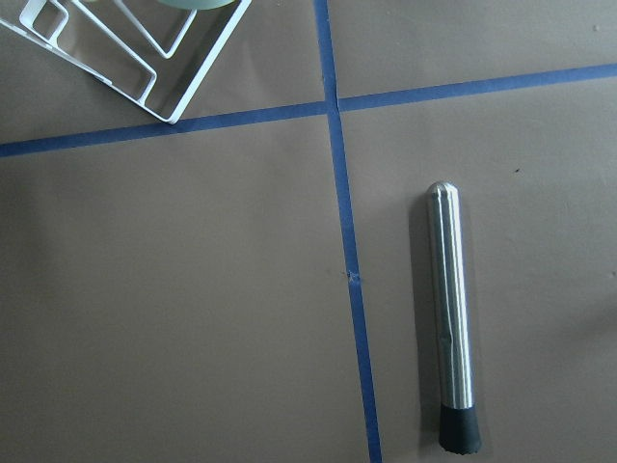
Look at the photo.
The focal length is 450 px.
Input: How far back from the lens is the point at (425, 76)? Round it. Say it as you would aloud.
Output: Thirty-four centimetres
Input: How far does the camera sit from the point at (260, 73)? Round it. Say it as you would aloud.
Output: Thirty-four centimetres
Input: Along the viewing direction, how far away is the point at (190, 34)? Round it. Say it as you would aloud.
Output: Thirty-three centimetres
Input: how far apart the point at (490, 82) and the point at (190, 34)
Round it. Say it as you would aloud.
Output: Twenty-three centimetres
Input: Quick check: how far is the point at (425, 76) from the point at (260, 73)? Round it. Say it as you would aloud.
Output: Twelve centimetres
Input: Is the point at (583, 271) less than 25 centimetres away from where the picture was taken? True or false?
Output: False
